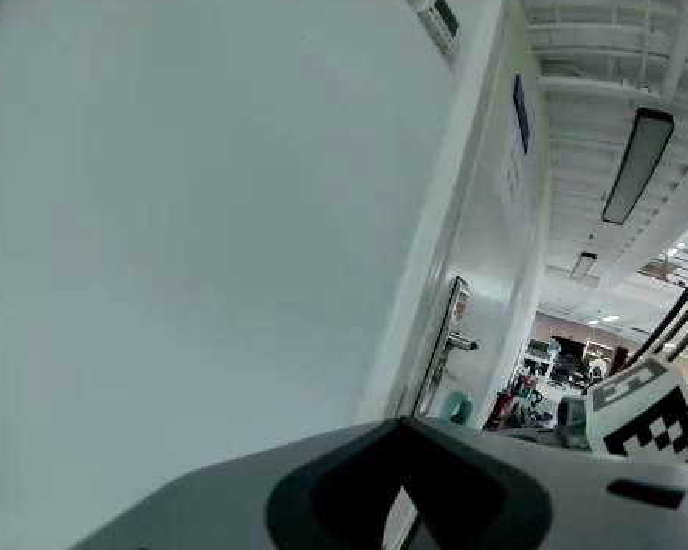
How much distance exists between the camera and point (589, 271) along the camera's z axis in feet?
8.822

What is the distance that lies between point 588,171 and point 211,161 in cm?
254.5

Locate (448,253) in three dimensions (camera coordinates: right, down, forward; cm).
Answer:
(17.9, -4.1, 37.7)

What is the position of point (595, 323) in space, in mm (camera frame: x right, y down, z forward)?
(6408, 1092, 3759)

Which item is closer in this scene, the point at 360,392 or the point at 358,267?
the point at 358,267

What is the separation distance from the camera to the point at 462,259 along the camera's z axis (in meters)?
0.436

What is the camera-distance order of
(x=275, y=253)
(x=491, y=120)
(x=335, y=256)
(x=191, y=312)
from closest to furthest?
(x=191, y=312) < (x=275, y=253) < (x=335, y=256) < (x=491, y=120)

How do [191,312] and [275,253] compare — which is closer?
[191,312]

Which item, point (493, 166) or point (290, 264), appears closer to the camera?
point (290, 264)

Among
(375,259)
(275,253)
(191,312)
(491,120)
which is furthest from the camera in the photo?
(491,120)

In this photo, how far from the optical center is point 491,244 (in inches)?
21.75

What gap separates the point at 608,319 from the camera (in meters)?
3.407

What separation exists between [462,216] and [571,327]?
708.4cm

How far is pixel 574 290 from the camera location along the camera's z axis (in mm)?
3371

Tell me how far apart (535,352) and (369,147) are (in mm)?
6984

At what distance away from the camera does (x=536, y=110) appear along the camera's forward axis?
2.419ft

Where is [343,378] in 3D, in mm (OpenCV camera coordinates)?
(-4, 125, 268)

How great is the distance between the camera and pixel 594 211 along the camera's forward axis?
1600mm

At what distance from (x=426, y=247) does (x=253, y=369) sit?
0.251m

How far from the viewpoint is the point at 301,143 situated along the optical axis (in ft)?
0.602

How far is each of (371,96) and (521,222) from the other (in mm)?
918

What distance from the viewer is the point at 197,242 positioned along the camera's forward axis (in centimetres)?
15.1
